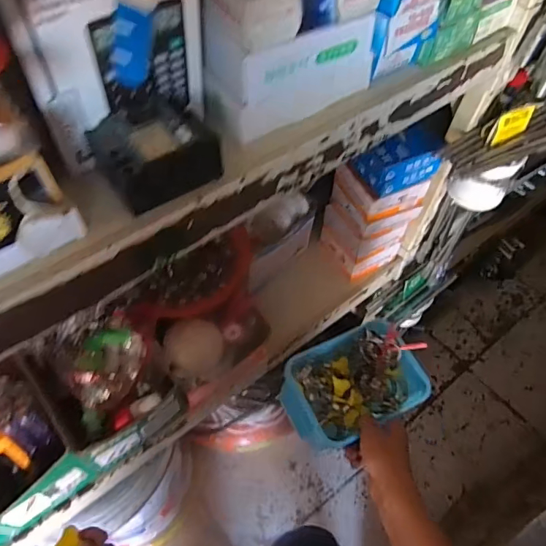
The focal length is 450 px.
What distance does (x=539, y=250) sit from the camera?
190.0cm

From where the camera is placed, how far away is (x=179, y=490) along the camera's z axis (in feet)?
4.005

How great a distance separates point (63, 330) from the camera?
0.555 meters

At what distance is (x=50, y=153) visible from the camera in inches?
12.80

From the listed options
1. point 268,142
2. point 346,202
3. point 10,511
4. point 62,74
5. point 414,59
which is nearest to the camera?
point 62,74

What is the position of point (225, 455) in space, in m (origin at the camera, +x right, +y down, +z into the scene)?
(-0.147, 0.567, 1.364)

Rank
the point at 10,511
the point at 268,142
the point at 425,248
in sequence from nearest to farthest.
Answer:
the point at 268,142
the point at 10,511
the point at 425,248

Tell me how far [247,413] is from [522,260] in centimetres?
140.3

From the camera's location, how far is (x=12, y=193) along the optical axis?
0.254 metres

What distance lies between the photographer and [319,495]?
134.6 centimetres

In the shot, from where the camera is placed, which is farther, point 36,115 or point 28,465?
point 28,465

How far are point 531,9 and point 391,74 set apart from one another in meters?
0.183

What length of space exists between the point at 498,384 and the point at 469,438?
0.332 meters

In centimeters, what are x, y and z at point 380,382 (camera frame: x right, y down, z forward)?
(13.8, 14.2, 57.5)

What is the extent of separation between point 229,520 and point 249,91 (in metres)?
1.330

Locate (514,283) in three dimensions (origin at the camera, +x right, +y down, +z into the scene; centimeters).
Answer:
(100.9, 5.1, 189.6)

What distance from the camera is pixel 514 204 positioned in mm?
1345

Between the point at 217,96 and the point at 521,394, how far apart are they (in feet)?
5.510

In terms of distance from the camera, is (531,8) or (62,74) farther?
(531,8)

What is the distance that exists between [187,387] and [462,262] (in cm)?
101.4

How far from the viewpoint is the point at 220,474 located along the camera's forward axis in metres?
1.357

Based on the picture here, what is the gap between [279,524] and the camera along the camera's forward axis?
1.284 meters

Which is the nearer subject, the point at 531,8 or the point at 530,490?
the point at 531,8
